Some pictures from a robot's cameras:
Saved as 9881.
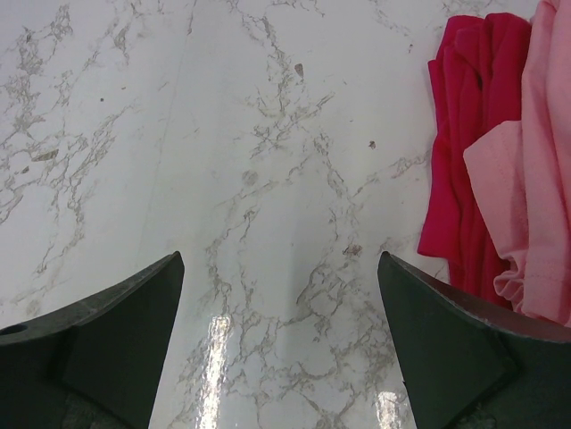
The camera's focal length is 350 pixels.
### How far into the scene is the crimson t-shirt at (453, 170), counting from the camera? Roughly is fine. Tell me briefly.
Around 9 inches.

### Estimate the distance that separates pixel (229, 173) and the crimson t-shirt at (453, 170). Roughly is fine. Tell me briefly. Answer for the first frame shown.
Close to 6 inches.

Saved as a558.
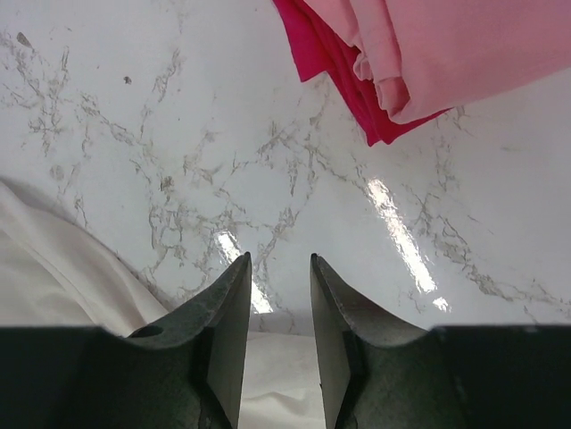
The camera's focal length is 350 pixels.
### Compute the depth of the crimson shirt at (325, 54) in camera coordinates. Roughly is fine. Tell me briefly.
Roughly 9 inches from the viewpoint.

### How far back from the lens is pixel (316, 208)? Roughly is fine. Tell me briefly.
10 inches or so.

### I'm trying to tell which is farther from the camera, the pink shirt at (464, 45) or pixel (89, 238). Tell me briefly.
It would be pixel (89, 238).

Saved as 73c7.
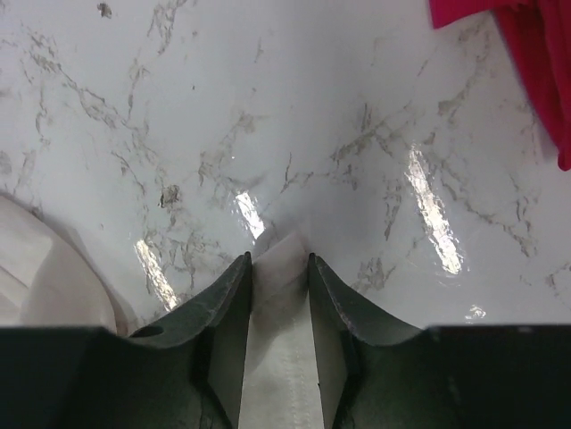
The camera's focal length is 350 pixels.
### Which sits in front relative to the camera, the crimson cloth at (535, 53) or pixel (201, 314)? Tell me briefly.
Pixel (201, 314) is in front.

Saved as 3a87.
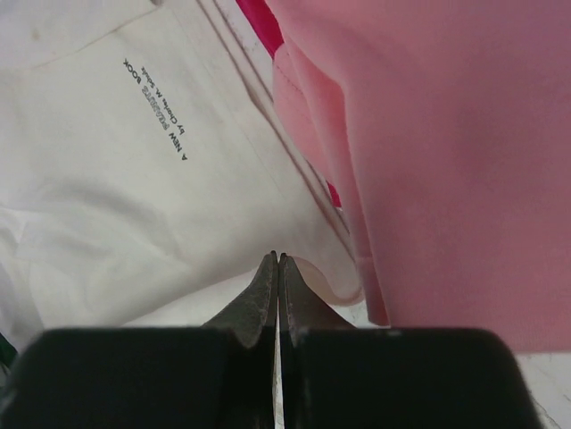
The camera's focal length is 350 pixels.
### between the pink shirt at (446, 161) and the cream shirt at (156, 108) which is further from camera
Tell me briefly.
The cream shirt is the farther one.

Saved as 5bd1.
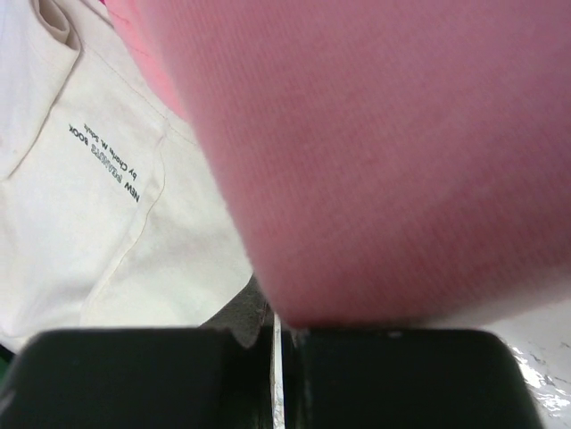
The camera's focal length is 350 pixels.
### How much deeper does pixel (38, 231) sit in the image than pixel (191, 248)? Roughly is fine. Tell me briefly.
Around 5 inches, I think.

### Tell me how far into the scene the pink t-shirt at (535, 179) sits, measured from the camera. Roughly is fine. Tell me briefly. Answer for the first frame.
The camera is 7 inches from the pink t-shirt at (535, 179).

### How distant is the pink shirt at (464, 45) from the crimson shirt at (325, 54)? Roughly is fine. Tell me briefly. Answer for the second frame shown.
Estimated: 4 inches.

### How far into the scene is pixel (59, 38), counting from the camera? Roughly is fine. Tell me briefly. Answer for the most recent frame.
Depth: 9 inches.

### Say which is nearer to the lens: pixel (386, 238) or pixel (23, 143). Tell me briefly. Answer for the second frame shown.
Pixel (386, 238) is in front.

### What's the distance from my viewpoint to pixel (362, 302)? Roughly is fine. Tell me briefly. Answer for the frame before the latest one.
Its depth is about 8 inches.

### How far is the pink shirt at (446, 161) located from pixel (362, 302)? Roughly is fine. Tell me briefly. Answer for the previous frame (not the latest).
They're about 5 inches apart.

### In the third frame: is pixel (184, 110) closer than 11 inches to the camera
yes

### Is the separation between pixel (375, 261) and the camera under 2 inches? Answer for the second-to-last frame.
no

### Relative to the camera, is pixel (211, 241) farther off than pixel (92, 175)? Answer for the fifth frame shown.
no

